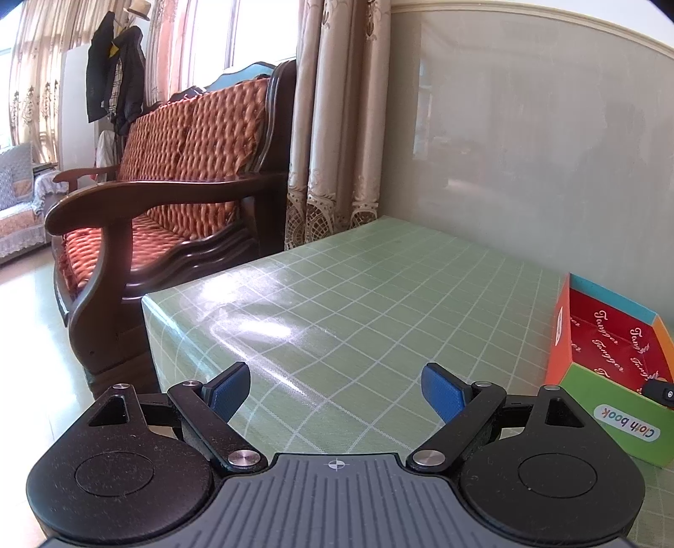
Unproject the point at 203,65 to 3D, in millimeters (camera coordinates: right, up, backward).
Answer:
(-673, 1144, -1184)

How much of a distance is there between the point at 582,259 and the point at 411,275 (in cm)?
38.3

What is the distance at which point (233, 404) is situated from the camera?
0.358ft

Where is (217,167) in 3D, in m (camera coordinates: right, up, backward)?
(-0.339, 0.355, -0.806)

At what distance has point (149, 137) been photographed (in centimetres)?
118.8

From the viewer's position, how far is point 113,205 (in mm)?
441

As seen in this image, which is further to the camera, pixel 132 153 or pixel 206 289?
pixel 132 153

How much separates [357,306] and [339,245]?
180 mm

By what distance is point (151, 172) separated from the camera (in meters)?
1.143

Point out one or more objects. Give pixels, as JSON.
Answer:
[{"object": "white oval label", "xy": [626, 422]}]

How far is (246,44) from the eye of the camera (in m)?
0.965

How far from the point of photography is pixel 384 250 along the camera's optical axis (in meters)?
0.494

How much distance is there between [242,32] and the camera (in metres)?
0.955

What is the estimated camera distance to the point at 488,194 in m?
0.567

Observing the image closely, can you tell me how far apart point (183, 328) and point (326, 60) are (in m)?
0.584

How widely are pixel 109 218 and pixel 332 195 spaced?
46.3 cm

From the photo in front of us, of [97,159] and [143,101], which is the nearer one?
[143,101]

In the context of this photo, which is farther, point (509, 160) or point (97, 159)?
point (97, 159)
